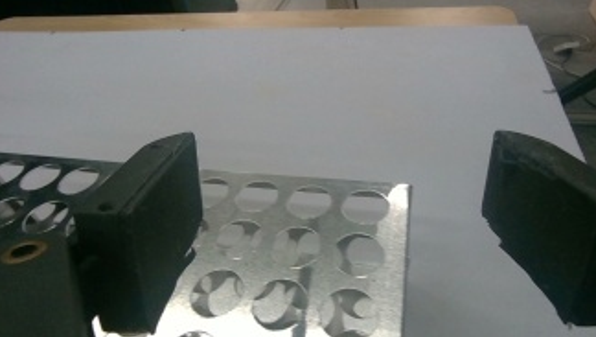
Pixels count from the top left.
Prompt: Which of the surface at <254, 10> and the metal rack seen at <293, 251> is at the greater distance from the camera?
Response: the surface at <254, 10>

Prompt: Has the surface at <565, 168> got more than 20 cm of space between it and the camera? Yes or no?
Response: no

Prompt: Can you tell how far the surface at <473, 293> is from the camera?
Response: 21.2 cm

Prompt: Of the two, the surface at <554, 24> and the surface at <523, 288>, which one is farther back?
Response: the surface at <554, 24>

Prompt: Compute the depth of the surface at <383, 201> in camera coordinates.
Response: 17.0 cm

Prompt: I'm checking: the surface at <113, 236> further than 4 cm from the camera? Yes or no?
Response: yes

